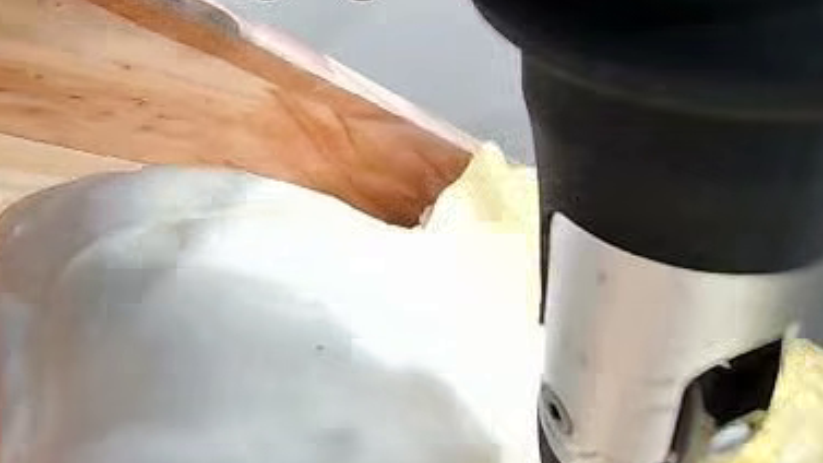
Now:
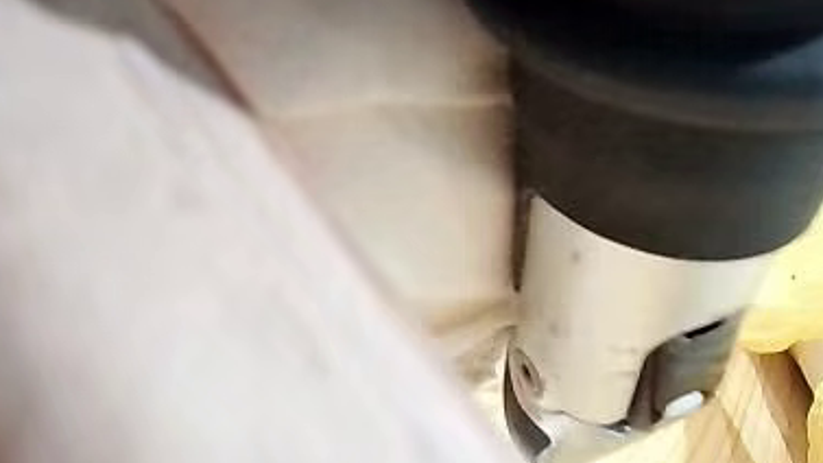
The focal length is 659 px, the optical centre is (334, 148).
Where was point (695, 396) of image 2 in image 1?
on the gripper
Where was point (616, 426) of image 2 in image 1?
on the gripper
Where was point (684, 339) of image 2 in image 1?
on the gripper
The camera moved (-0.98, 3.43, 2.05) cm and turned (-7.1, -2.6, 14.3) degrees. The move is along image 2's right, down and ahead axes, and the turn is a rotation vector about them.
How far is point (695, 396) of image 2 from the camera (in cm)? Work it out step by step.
Same point in image 1: it moves with the camera, so can't triangulate
Estimated depth ≈ 7.6 cm
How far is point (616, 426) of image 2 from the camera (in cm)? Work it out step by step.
Same point in image 1: it moves with the camera, so can't triangulate
Estimated depth ≈ 8.0 cm
